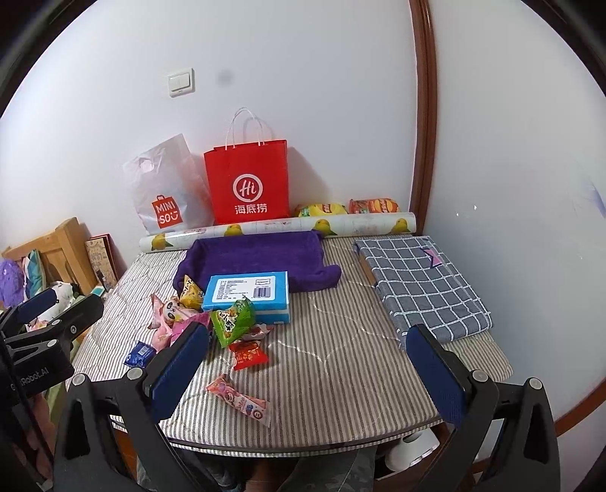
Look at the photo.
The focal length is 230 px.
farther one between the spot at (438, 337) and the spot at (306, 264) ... spot at (306, 264)
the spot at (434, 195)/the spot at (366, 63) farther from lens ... spot at (434, 195)
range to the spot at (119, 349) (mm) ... 328
